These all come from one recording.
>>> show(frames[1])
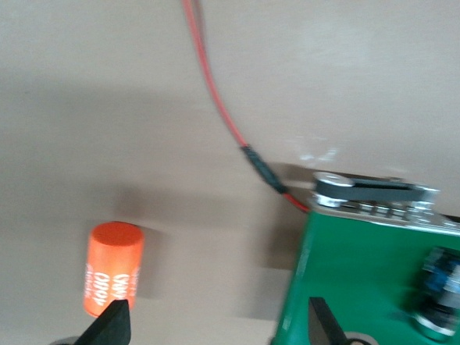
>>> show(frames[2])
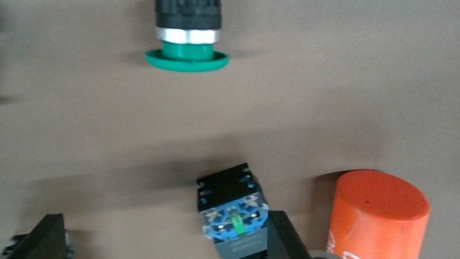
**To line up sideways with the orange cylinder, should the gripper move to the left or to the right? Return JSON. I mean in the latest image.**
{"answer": "right"}

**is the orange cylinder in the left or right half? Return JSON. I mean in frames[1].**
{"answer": "left"}

